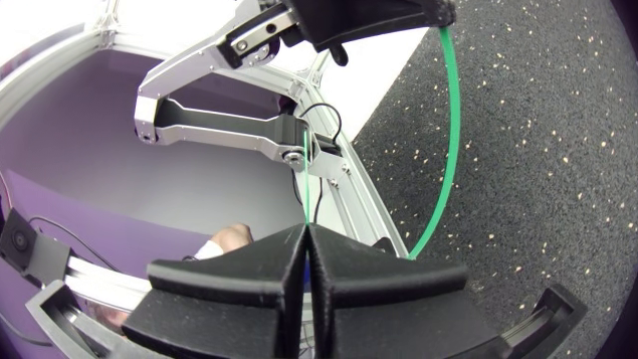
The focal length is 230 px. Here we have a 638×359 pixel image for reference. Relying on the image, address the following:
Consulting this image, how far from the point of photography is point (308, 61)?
2.301 ft

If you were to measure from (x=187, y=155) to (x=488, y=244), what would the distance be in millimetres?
1758

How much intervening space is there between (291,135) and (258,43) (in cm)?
26.7

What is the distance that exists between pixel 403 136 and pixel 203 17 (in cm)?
65.2

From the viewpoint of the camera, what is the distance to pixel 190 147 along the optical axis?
153.7 centimetres

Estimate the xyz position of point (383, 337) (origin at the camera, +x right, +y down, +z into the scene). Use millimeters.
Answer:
(12, 29, 34)

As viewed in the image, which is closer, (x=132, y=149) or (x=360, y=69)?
(x=360, y=69)

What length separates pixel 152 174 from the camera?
126.5 cm

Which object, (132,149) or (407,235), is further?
(132,149)

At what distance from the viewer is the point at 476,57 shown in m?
0.23

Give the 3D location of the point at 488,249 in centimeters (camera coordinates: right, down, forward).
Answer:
(19.1, 8.2, 19.6)

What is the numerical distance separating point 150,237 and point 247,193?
77.1 cm

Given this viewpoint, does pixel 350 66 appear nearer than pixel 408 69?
No

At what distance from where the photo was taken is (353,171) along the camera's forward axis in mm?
408

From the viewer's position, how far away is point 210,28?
20.69 inches

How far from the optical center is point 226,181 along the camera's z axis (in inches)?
61.35

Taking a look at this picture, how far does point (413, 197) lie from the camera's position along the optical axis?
12.23 inches
